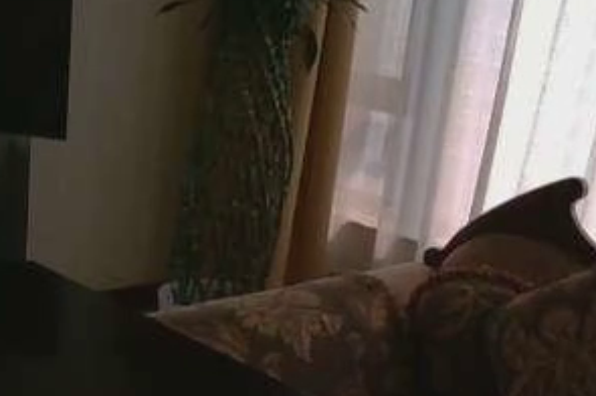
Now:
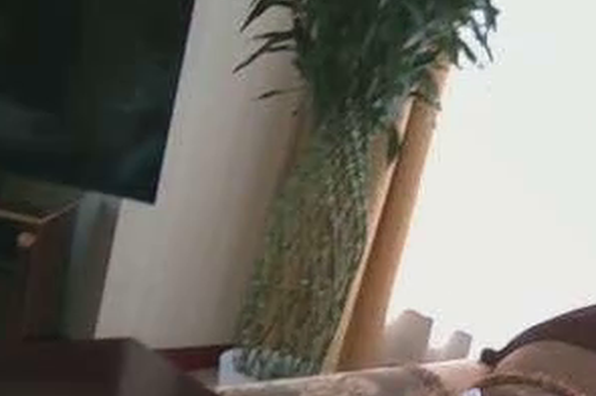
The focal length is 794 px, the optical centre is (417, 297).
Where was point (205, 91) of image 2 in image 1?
[104, 13]
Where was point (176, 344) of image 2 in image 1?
[114, 283]
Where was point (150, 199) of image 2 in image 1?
[60, 133]
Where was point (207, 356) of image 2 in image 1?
[148, 292]
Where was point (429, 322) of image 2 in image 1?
[372, 232]
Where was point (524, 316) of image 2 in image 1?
[464, 212]
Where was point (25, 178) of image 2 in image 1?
out of view
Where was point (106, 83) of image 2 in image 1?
out of view
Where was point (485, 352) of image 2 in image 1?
[429, 252]
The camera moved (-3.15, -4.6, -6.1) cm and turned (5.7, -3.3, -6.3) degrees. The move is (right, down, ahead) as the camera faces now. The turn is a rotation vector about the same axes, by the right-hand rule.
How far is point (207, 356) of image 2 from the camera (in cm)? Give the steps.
In image 1: (148, 292)
Lens distortion: small
With the camera's turn undone = (148, 292) rotated by (-5.7, 3.3, 6.3) degrees = (195, 344)
Parallax in x = 195 - 207 = -12 px
Pixels from centre = 195 - 417 = -222 px
Depth = (focal length * move right - pixels from centre * move ahead) / parallax = (794 * (-3.15) - (-222) * (-6.1)) / (-12) = (-2501.1 - 1354.2) / (-12) = -3855.3 / (-12) = 321.3 cm
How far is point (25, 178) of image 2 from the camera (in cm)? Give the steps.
In image 1: out of view, so can't triangulate
Depth ≈ 246.5 cm
